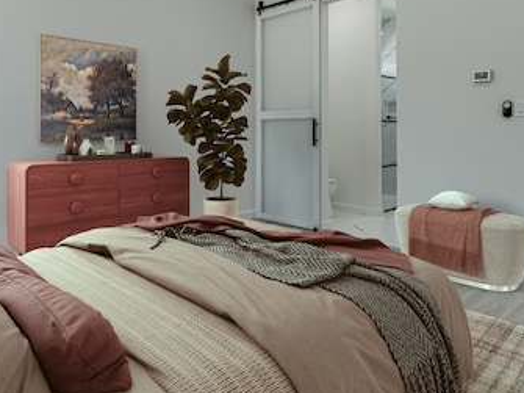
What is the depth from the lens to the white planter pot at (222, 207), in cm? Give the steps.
Opposite edges: (203, 206), (237, 208)
Real size across the view ~ 32.1 cm
Size in pixels = sqrt((237 - 203)**2 + (208 - 206)**2) = 34 px
Focal length ~ 450 px
Distance = focal length * real size / size in pixels = 450 * 32.1 / 34 = 424.9 cm
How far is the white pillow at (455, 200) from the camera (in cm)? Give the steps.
Opposite edges: (430, 198), (477, 203)
Real size across the view ~ 34.4 cm
Size in pixels = sqrt((477 - 430)**2 + (203 - 198)**2) = 47 px
Distance = focal length * real size / size in pixels = 450 * 34.4 / 47 = 329.4 cm
